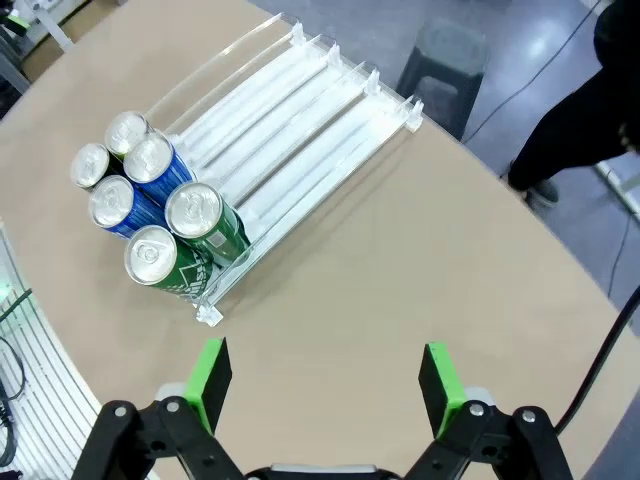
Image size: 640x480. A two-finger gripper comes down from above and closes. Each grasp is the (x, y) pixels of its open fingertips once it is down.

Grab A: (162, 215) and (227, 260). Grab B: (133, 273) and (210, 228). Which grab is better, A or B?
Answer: A

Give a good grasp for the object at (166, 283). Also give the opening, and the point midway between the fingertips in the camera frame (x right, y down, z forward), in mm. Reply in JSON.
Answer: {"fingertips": [[159, 219], [159, 307]], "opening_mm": 84, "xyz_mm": [-150, 14, 313]}

